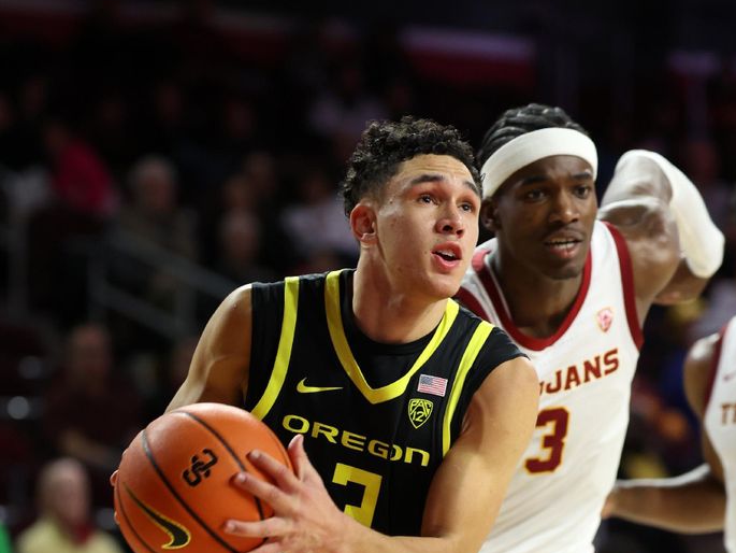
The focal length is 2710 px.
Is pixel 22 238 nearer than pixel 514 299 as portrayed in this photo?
No

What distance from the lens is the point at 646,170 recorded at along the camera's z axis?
350 inches

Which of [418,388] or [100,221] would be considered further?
[100,221]

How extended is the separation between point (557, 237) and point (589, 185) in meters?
0.29

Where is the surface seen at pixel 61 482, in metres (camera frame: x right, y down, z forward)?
(-1.53, 1.03, 13.53)

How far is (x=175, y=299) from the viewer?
59.2 feet

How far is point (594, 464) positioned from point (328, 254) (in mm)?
10110

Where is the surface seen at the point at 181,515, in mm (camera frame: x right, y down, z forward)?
(-380, 486, 5506)

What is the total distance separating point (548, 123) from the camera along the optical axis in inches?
315

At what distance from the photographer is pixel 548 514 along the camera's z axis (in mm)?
7761

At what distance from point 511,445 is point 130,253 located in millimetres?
11958

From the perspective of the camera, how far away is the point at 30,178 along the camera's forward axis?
1862 centimetres

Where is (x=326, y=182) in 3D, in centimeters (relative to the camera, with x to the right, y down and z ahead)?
(-32, -72, 2077)

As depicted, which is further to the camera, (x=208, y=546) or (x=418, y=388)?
(x=418, y=388)

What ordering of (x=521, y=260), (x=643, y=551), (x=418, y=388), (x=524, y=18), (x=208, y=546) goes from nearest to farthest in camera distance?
1. (x=208, y=546)
2. (x=418, y=388)
3. (x=521, y=260)
4. (x=643, y=551)
5. (x=524, y=18)

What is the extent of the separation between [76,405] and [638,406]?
4191 mm

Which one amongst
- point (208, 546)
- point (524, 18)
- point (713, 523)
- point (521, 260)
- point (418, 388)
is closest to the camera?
point (208, 546)

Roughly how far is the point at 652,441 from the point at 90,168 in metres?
4.61

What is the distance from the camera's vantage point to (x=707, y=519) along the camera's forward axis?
926 cm

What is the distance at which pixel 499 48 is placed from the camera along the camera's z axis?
2911 cm

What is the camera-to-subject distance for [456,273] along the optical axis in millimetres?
6205

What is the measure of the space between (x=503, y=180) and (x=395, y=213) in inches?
64.1

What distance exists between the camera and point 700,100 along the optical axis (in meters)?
28.2
